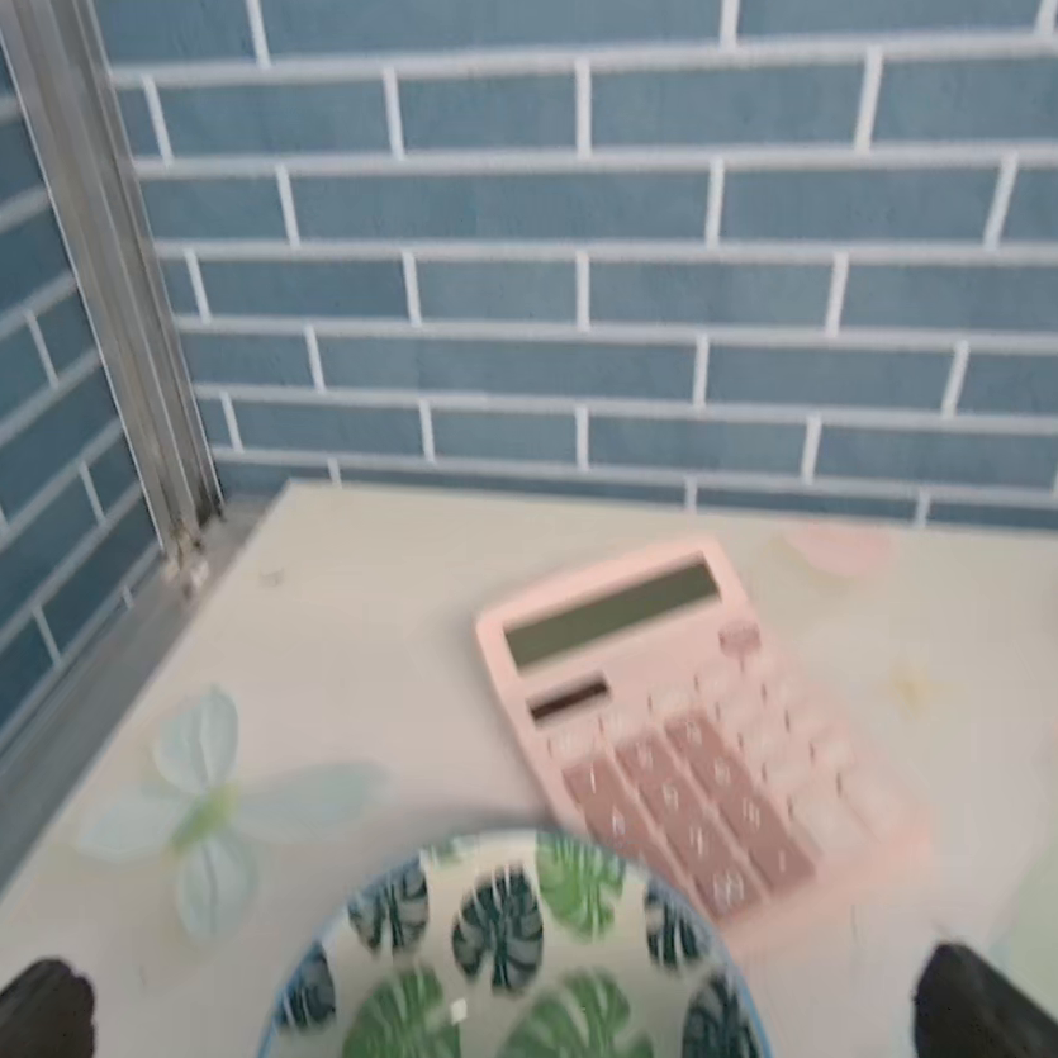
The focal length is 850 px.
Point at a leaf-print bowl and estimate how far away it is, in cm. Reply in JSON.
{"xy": [512, 1016], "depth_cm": 25.0}
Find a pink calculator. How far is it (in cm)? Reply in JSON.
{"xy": [697, 758], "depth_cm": 30.9}
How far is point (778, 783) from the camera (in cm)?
30.2
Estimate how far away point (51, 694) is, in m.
0.439
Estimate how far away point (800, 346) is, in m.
0.430
